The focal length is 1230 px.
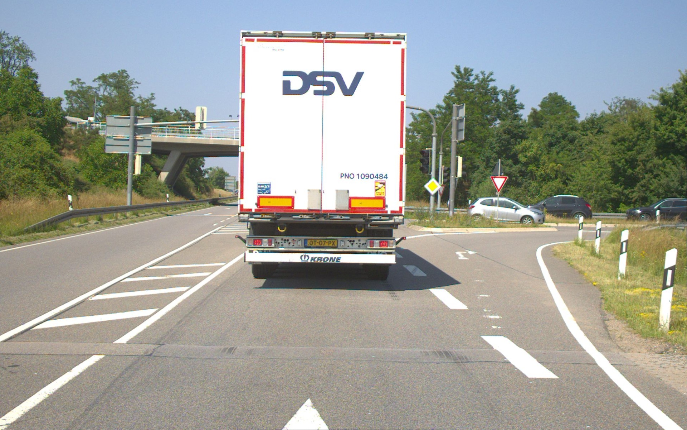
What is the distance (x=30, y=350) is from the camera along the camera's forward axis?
445 inches

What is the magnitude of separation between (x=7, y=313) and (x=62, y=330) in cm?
195

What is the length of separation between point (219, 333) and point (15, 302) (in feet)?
14.4

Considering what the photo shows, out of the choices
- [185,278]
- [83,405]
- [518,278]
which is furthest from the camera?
[518,278]

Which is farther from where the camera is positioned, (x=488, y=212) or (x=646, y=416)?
(x=488, y=212)

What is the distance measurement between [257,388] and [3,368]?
2.30 metres

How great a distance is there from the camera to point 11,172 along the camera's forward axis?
179ft

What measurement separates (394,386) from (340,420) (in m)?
1.58

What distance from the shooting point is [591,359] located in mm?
11447

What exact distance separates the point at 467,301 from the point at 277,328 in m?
4.61

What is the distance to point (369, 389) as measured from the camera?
9.66 meters

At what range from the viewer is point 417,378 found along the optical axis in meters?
10.3

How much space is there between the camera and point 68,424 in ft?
26.3

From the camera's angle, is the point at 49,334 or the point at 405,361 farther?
the point at 49,334

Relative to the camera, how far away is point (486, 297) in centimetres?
1836

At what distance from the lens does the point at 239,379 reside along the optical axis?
391 inches

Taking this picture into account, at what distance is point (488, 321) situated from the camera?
1492 cm

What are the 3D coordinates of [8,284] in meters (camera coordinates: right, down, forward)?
(-5.22, 1.14, 19.20)

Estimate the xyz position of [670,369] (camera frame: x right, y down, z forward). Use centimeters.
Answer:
(297, 142, 1104)

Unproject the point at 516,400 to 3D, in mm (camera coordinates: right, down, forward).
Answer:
(1306, 1406, 9143)

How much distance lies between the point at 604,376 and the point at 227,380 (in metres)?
3.22

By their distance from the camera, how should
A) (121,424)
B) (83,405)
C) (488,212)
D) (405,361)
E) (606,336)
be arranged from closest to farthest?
(121,424) < (83,405) < (405,361) < (606,336) < (488,212)
